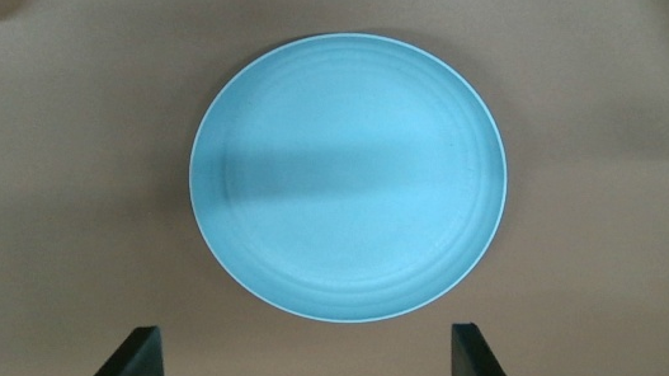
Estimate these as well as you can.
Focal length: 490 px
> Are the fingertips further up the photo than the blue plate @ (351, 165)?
No.
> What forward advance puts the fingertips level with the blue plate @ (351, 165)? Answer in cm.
In the gripper's forward direction, the gap from the tips to the blue plate @ (351, 165) measures 16.5 cm.
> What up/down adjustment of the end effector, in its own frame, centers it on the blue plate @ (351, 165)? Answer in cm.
In the gripper's frame, the vertical correction needed to align with the blue plate @ (351, 165) is 3.2 cm up.
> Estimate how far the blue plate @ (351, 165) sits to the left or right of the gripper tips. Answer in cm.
The horizontal offset in the image from the tool tip to the blue plate @ (351, 165) is 1.9 cm to the right.
